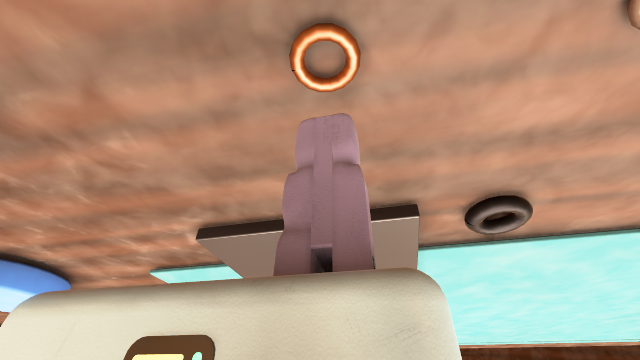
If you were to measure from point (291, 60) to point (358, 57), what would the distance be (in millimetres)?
35

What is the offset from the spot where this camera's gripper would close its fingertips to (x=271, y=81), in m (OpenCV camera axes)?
(-0.030, -0.037, 0.050)

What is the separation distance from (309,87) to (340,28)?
0.114 ft

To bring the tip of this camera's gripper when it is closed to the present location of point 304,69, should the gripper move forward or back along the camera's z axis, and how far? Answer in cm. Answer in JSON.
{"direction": "forward", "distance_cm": 3.7}

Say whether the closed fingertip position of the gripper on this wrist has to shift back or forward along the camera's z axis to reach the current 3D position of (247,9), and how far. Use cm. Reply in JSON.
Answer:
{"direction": "forward", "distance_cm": 2.0}

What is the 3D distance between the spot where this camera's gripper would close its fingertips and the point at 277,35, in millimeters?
66

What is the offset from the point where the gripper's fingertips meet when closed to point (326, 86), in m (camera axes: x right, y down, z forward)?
(0.001, -0.032, 0.043)

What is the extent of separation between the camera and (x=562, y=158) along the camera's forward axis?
0.21m

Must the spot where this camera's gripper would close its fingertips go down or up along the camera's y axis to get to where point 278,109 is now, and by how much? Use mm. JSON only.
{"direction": "up", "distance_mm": 25}

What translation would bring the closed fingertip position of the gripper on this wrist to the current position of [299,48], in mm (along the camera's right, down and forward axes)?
(-12, -46, 26)

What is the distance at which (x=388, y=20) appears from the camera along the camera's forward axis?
0.459ft

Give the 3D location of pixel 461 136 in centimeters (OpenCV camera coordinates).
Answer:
(9.7, -3.0, 19.8)

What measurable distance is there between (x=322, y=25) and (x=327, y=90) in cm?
3.4

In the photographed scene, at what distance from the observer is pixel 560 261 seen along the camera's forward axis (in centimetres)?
33.6

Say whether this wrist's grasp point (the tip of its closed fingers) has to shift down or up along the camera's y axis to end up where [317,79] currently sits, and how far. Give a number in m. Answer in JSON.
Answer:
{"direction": "up", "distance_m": 0.036}

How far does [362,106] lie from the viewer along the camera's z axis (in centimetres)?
18.0

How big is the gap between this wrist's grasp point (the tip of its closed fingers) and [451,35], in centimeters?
8.8

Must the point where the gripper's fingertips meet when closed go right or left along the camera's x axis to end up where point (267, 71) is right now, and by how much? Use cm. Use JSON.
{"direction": "left", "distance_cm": 3.2}

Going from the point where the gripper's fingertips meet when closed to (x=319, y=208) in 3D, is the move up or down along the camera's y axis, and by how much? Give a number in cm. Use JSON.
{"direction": "down", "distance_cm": 2.8}

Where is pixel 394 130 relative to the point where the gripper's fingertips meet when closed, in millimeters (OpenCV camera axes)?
(48, -14, 78)
